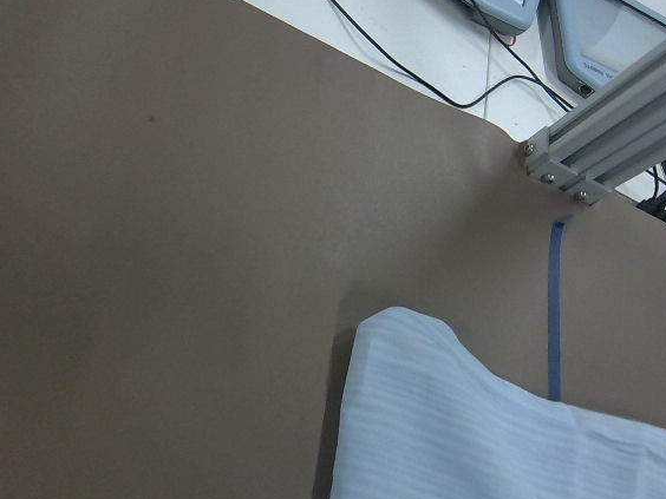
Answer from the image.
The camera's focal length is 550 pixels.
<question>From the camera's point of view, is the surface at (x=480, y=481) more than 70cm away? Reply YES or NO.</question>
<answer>NO</answer>
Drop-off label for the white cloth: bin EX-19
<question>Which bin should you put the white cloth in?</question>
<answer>Bin EX-19</answer>
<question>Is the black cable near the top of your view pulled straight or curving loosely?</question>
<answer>Curving loosely</answer>
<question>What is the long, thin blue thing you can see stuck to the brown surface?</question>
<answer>It is a strip of blue tape.</answer>
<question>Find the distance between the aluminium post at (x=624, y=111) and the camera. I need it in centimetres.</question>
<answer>33.9cm or so.</answer>
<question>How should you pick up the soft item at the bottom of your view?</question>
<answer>Pinch an edge gently and lift</answer>
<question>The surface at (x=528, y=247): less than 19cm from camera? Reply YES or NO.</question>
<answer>NO</answer>
